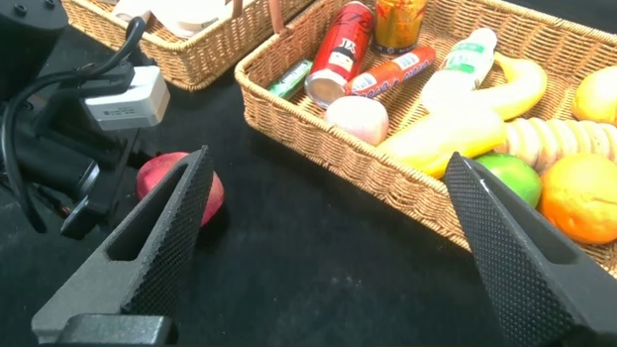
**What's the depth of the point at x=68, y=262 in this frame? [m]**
Approximately 0.297 metres

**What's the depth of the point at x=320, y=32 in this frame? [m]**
Approximately 0.440 metres

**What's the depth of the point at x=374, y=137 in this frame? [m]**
Approximately 0.323 metres

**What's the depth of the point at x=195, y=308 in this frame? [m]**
Approximately 0.274 metres

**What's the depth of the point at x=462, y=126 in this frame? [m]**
Approximately 0.287 metres

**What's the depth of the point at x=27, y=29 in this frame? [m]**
Approximately 0.186 metres

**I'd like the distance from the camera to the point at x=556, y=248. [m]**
Approximately 0.084 metres

